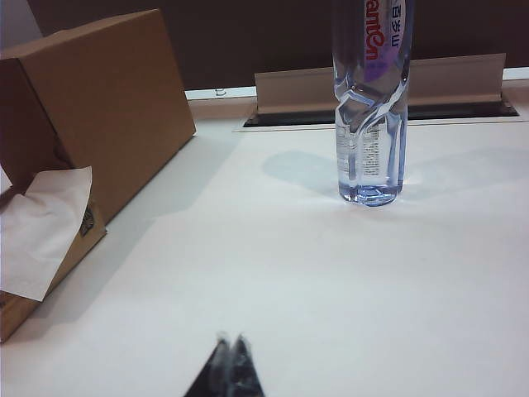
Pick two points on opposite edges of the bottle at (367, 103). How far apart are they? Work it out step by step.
True size: about 5.5 cm
Endpoints: (339, 103), (406, 103)
Apparent size = 406 - 339 = 67 px
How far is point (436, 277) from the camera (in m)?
0.277
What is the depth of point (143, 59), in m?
0.441
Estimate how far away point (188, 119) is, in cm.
54.5
